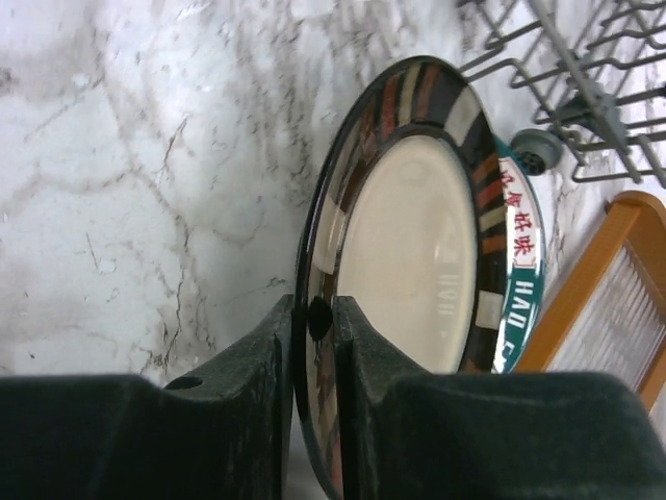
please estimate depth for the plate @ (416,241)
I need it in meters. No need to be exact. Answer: It's roughly 0.24m from the lens.
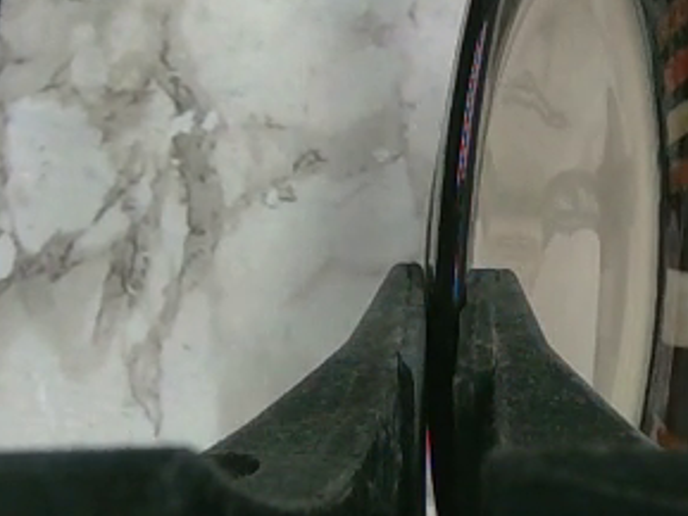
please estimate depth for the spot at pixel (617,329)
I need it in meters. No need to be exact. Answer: It's roughly 0.24m from the lens.
